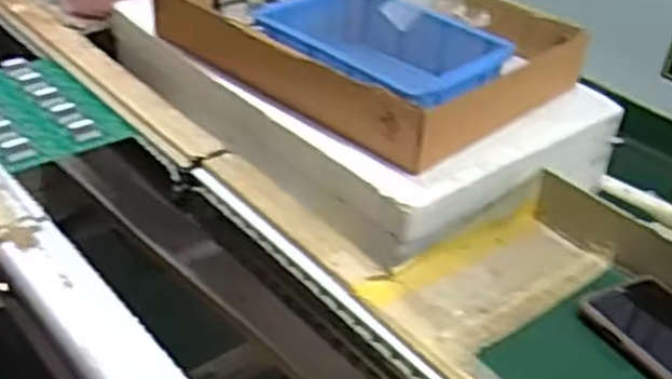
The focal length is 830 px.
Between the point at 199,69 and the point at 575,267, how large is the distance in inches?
15.48

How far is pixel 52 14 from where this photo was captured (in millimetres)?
937

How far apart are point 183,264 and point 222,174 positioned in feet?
0.35

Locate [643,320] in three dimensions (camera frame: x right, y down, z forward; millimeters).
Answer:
(245, 105, 675)

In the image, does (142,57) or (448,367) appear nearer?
(448,367)

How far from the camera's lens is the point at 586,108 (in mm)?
776

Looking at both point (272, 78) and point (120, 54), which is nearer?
point (272, 78)

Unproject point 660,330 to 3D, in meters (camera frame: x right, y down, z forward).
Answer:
(0.254, 0.111, 0.662)

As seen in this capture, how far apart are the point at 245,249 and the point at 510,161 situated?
0.751 ft

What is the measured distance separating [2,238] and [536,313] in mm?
388

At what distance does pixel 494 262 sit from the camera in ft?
2.10

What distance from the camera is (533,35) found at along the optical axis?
0.82 metres

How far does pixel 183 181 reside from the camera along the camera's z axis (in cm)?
71.6

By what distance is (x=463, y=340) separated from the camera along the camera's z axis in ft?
1.81

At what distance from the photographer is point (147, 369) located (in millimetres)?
513

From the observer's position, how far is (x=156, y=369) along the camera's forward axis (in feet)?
1.69

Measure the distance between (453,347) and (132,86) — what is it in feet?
1.45

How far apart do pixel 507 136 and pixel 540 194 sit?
63 millimetres

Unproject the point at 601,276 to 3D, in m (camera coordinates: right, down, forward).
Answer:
(0.201, 0.066, 0.639)

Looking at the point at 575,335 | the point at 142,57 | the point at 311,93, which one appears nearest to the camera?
the point at 575,335

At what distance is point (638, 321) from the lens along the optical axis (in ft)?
2.23

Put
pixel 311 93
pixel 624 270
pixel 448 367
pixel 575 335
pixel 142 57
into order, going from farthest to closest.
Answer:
1. pixel 142 57
2. pixel 311 93
3. pixel 624 270
4. pixel 575 335
5. pixel 448 367

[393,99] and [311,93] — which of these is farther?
[311,93]
